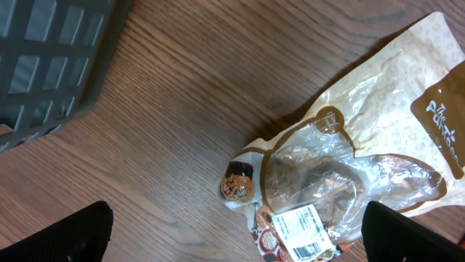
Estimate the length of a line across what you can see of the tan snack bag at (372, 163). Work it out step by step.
True span ~ 13.3 cm
Opposite edges: (322, 93), (410, 215)
Span in pixels = sqrt((410 - 322)**2 + (215 - 93)**2) = 150 px
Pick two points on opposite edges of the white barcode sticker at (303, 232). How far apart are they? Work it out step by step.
True span ~ 3.7 cm
Opposite edges: (284, 242), (321, 224)
Span in pixels = sqrt((321 - 284)**2 + (242 - 224)**2) = 41 px
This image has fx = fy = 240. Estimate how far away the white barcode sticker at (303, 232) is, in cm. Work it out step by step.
Depth = focal length * true span / span in pixels = 240 * 3.7 / 41 = 21.7 cm
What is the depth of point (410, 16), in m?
0.183
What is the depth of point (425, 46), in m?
0.177
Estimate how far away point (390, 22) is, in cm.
18.7
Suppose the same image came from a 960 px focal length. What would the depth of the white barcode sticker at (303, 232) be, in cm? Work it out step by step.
Depth = focal length * true span / span in pixels = 960 * 3.7 / 41 = 86.6 cm
